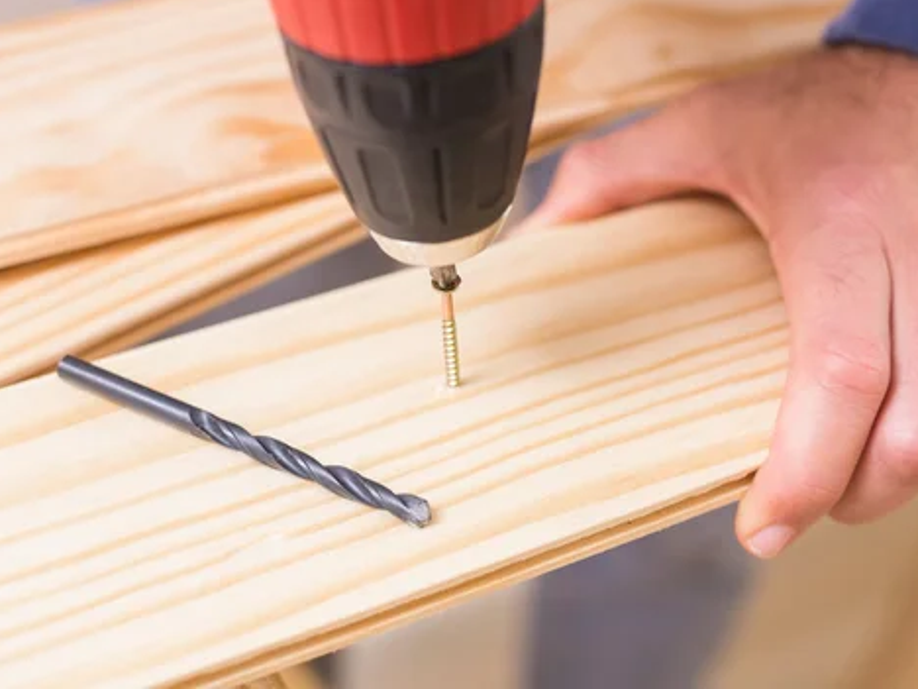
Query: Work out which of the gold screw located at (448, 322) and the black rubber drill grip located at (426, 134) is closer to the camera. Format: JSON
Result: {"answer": "black rubber drill grip"}
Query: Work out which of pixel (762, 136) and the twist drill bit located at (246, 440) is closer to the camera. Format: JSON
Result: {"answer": "twist drill bit located at (246, 440)"}
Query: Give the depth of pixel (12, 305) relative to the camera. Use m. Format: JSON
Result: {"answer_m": 0.446}
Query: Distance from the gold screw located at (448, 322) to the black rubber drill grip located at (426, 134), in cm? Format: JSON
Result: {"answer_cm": 7.1}
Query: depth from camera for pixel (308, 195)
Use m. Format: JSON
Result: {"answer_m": 0.482}
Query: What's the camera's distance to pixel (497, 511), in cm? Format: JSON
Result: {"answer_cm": 40.3}
